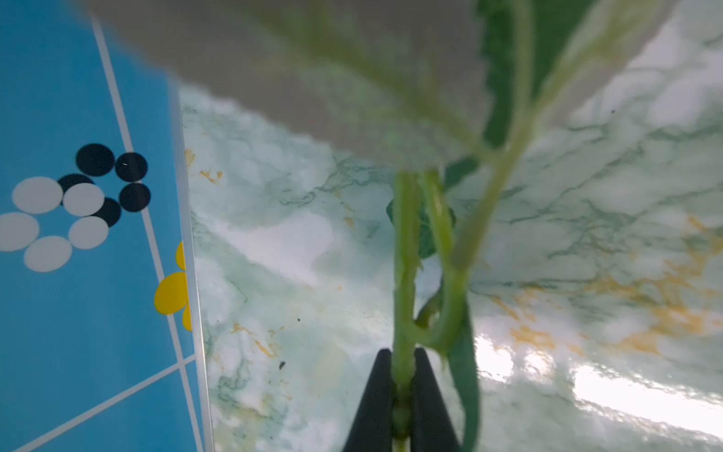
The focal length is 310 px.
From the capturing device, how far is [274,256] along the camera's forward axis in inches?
5.68

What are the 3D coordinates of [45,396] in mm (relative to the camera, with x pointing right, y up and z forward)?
(-161, -81, 188)

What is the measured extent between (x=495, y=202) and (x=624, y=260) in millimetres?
39

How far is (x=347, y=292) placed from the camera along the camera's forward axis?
131 millimetres

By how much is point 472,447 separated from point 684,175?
4.42 inches

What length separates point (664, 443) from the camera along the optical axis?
9.0 cm

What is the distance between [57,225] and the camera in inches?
6.90

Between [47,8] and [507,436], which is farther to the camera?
[47,8]

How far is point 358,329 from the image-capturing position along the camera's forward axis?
0.134 m

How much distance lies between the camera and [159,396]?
0.212 m

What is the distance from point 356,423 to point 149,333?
184 mm

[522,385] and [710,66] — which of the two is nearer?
[710,66]

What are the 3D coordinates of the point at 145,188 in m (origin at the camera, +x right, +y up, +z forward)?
(-0.121, 0.021, 0.187)

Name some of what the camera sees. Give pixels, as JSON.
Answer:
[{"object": "green stem", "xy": [405, 267]}]

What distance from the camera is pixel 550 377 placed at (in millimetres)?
101

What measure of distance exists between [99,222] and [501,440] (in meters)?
0.218

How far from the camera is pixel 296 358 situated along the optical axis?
0.510 ft

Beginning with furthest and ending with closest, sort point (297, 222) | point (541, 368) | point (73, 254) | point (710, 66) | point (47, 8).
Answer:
point (73, 254), point (47, 8), point (297, 222), point (541, 368), point (710, 66)
